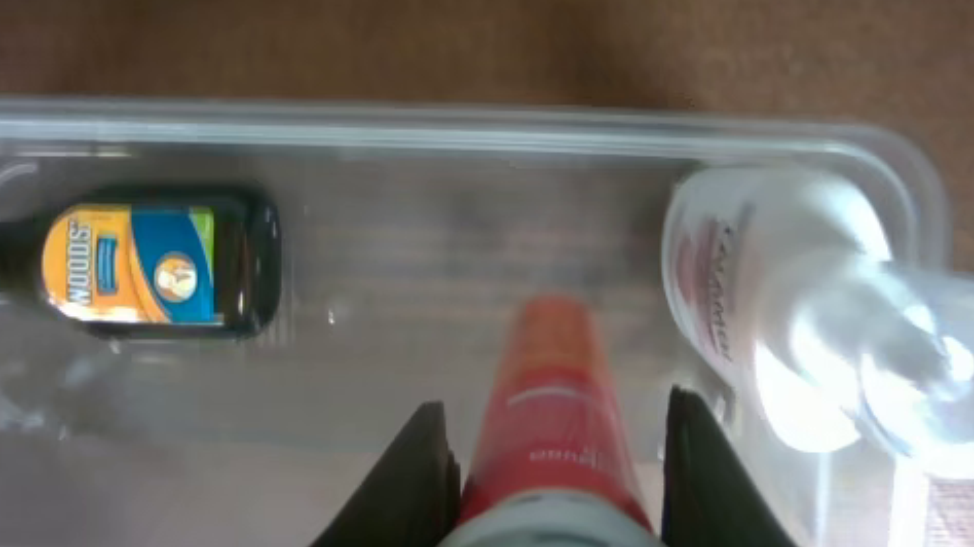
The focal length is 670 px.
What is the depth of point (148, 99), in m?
0.25
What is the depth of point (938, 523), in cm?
24.5
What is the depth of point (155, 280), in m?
0.21
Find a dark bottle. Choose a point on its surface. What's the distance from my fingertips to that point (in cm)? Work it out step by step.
Where the fingertips would meet: at (518, 440), depth ≈ 9.5 cm
Dark bottle: at (148, 260), depth ≈ 21.2 cm
Forward = object depth − fingertip depth = 21.2 − 9.5 = 11.7 cm
Right of the fingertips ≈ -11.9 cm
Down from the fingertips ≈ -1.4 cm
Straight-line distance = √(forward² + right² + down²) = √(11.7² + (-11.9)² + (-1.4)²) = 16.7 cm
